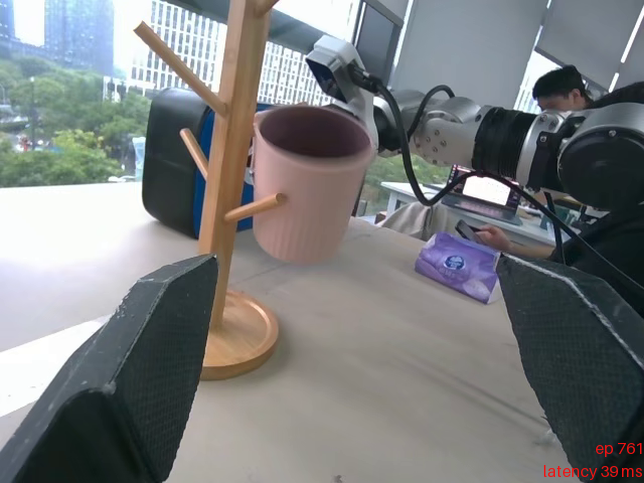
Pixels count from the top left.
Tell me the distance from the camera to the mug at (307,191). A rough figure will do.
27 centimeters.
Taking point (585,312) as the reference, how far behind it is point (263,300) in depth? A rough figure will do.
34 centimeters.
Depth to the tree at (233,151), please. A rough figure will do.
25 centimeters.
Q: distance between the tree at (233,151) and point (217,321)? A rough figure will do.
15 centimeters.
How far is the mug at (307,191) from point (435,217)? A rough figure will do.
101 centimeters.
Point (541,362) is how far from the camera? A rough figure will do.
8 centimeters.
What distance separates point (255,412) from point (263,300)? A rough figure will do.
16 centimeters.
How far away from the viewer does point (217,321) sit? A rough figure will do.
32 centimeters.
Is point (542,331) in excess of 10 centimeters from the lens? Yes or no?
No.
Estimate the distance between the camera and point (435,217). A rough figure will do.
122 centimeters.
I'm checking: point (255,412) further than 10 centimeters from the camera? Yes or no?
Yes.
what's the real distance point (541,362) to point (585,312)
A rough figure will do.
2 centimeters.
